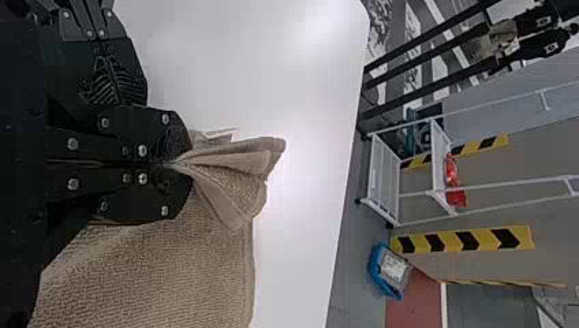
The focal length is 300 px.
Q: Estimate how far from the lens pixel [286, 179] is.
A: 14.6 in.
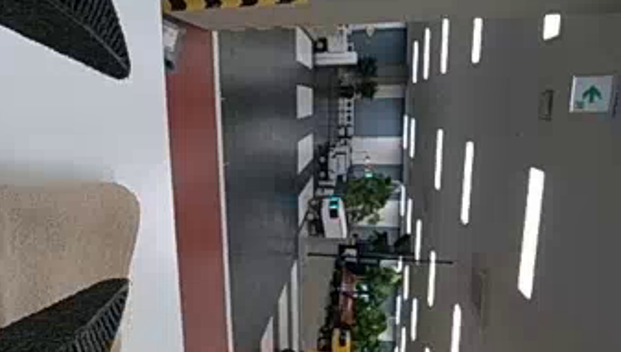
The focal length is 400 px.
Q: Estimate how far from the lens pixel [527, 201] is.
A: 156.6 in.
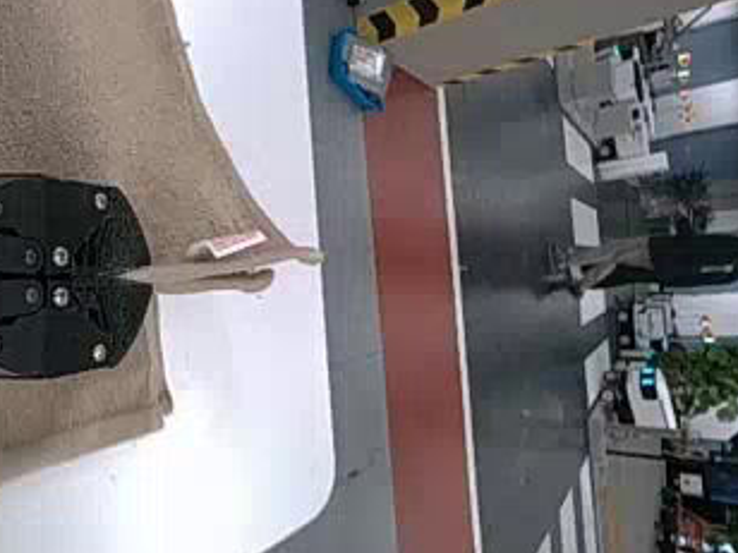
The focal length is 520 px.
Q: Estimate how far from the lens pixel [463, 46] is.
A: 92.7 in.
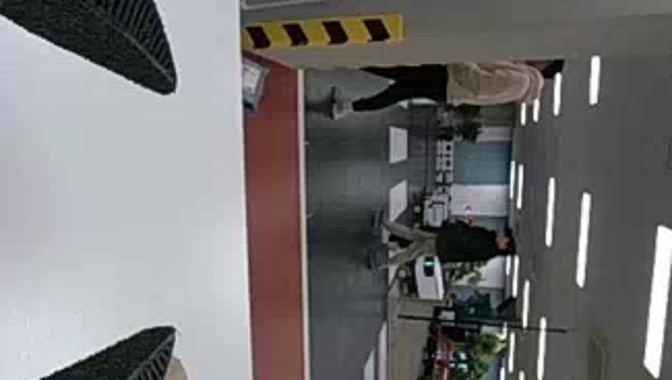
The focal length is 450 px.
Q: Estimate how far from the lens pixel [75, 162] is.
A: 13.3 in.
